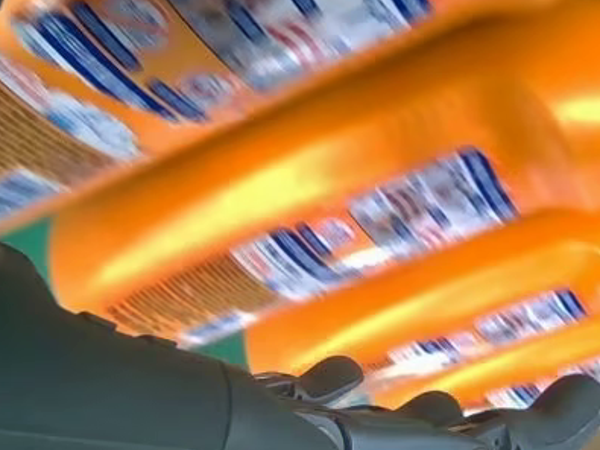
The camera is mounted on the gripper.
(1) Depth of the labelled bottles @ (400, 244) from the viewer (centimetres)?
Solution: 26.8 cm
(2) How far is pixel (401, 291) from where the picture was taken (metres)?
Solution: 0.314 m
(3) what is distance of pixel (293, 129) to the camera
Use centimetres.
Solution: 24.1 cm
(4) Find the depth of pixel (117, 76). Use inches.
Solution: 7.3 in
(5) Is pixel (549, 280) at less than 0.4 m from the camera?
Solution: yes
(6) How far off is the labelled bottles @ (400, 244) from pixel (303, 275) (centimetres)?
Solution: 4.4 cm
